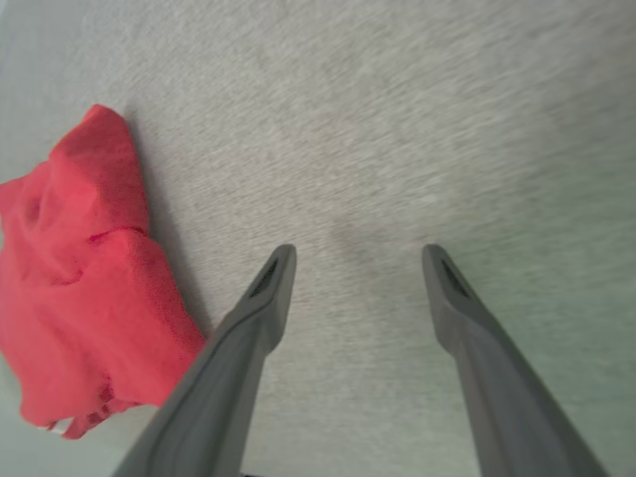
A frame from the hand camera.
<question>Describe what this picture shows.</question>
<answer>A crumpled red cloth lies on a plain greyish surface at the left, with two dark gripper fingers reaching in from the bottom.</answer>
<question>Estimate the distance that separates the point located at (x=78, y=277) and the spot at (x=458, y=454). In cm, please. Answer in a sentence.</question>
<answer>Measured point to point, the point located at (x=78, y=277) and the spot at (x=458, y=454) are 18.7 cm apart.</answer>
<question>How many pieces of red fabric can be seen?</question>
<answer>Just one.</answer>
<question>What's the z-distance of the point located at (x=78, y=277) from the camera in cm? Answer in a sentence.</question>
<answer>By my estimate, the point located at (x=78, y=277) is 16.9 cm from the camera.</answer>
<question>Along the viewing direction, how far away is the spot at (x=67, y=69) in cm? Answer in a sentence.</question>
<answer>In camera coordinates, the spot at (x=67, y=69) has a depth of 23.0 cm.</answer>
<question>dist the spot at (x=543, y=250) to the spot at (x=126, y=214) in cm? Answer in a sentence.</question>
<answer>Measured in 3D, the distance from the spot at (x=543, y=250) to the spot at (x=126, y=214) is 17.9 cm.</answer>
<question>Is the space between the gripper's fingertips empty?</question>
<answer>Yes, nothing is held between them.</answer>
